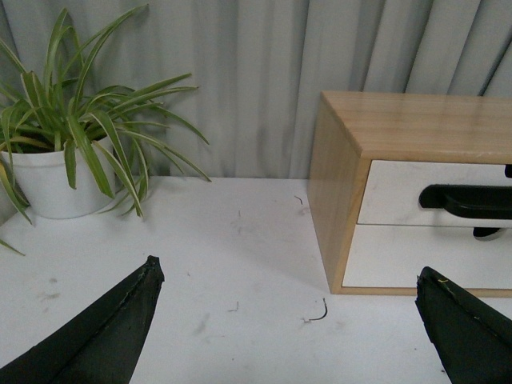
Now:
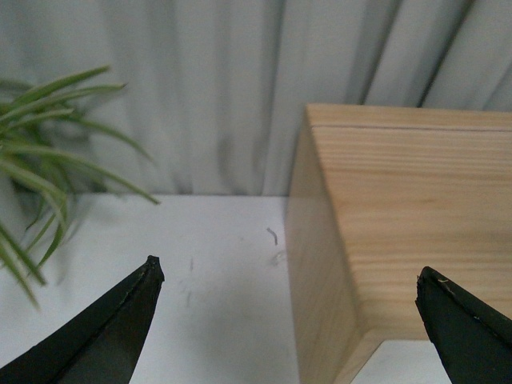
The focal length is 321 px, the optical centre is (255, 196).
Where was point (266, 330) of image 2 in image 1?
[298, 247]
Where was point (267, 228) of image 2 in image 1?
[294, 196]
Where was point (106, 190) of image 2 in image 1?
[170, 173]
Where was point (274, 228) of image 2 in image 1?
[300, 196]
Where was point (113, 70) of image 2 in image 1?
[192, 76]
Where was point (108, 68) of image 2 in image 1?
[189, 75]
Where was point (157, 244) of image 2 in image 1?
[212, 202]
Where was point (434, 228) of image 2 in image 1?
[401, 126]
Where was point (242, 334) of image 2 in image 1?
[281, 249]
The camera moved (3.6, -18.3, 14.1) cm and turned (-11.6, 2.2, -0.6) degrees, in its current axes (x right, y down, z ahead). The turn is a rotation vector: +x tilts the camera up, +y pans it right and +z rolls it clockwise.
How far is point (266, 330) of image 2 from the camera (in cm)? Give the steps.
Same point in image 1: (298, 247)
Lens distortion: small
With the camera's turn undone = (298, 247) rotated by (11.6, -2.2, 0.6) degrees = (285, 182)
Shift in y = 182 − 330 = -148 px
Pixels from centre = 182 − 196 = -14 px
Depth = (focal length × move down − pixels from centre × move ahead) ÷ shift = (321 × (-18.3) − (-14) × 14.1) ÷ (-148) = (-5874.3 − (-197.4)) ÷ (-148) = -5676.9 ÷ (-148) = 38.4 cm
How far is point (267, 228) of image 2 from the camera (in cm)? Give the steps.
Same point in image 1: (294, 196)
Lens distortion: small
With the camera's turn undone = (294, 196) rotated by (11.6, -2.2, 0.6) degrees = (283, 131)
Shift in y = 131 − 228 = -97 px
Pixels from centre = 131 − 196 = -65 px
Depth = (focal length × move down − pixels from centre × move ahead) ÷ shift = (321 × (-18.3) − (-65) × 14.1) ÷ (-97) = (-5874.3 − (-916.5)) ÷ (-97) = -4957.8 ÷ (-97) = 51.1 cm
